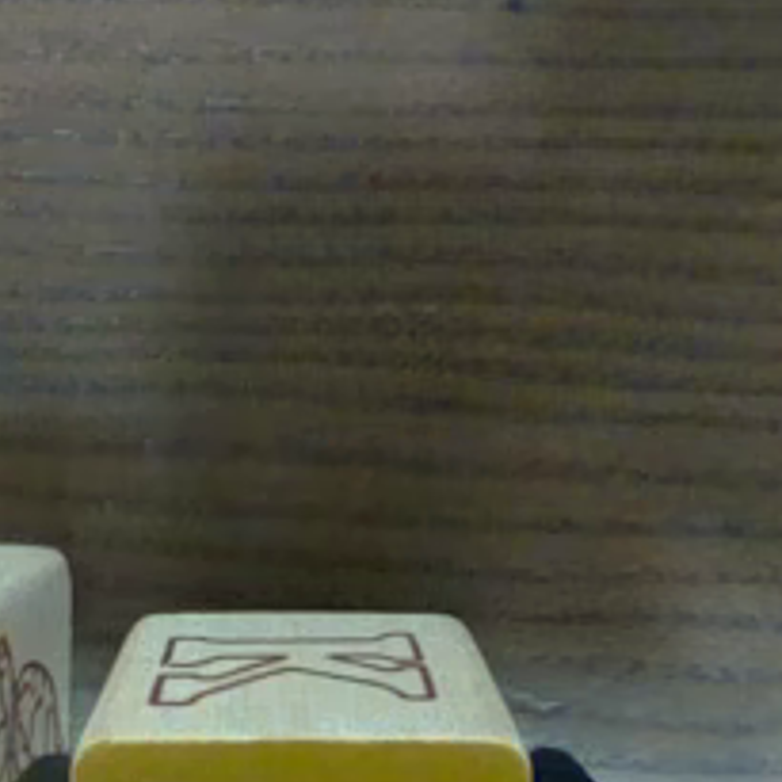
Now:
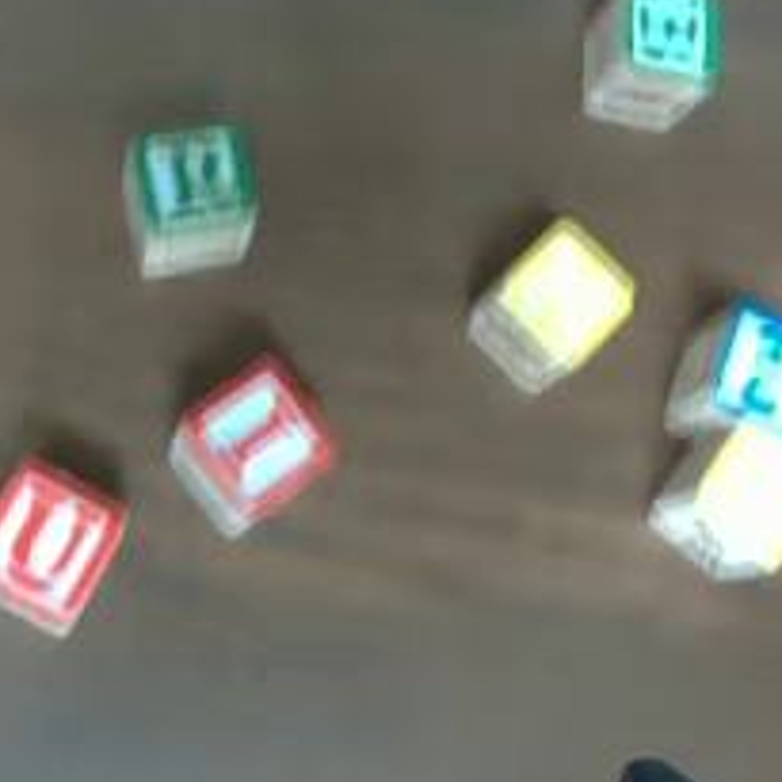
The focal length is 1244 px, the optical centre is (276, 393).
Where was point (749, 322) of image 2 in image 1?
out of view
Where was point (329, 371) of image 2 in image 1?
out of view
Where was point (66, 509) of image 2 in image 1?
out of view
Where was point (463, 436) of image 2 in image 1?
out of view
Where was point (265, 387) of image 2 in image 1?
out of view
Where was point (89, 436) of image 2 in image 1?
out of view
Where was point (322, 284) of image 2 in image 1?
out of view
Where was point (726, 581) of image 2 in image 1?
out of view
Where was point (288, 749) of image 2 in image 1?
out of view
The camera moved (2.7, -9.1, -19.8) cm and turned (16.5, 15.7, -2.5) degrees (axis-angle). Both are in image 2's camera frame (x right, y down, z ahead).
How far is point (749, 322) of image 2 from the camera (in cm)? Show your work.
Same point in image 1: out of view, so can't triangulate
Estimated depth ≈ 35.2 cm
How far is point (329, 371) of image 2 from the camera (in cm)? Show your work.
Same point in image 1: out of view, so can't triangulate
Estimated depth ≈ 35.8 cm
